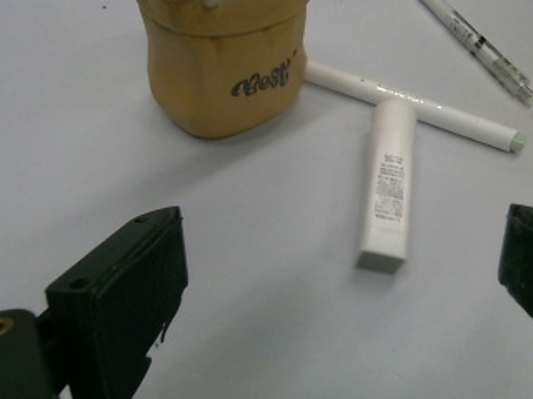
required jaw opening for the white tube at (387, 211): 0.7 inches.
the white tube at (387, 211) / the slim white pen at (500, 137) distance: 3.8 inches.
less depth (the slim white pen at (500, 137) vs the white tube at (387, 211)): The white tube.
